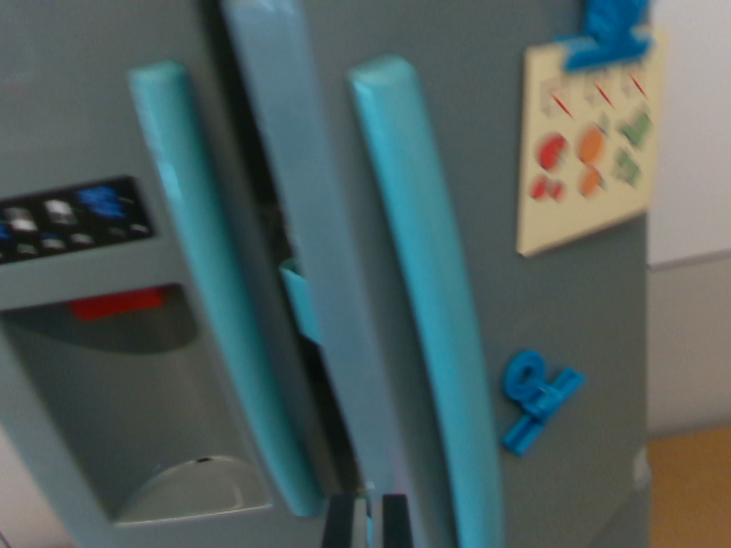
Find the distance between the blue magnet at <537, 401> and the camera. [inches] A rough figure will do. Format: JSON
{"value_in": 12}
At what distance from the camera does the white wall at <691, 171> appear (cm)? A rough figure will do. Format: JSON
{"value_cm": 54}
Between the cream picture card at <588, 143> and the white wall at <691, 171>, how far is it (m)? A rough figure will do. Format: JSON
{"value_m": 0.31}
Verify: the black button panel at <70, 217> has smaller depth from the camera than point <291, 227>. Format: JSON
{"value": false}
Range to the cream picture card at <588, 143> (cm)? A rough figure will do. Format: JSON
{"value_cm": 27}
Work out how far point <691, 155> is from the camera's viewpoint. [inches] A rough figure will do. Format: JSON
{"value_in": 21}
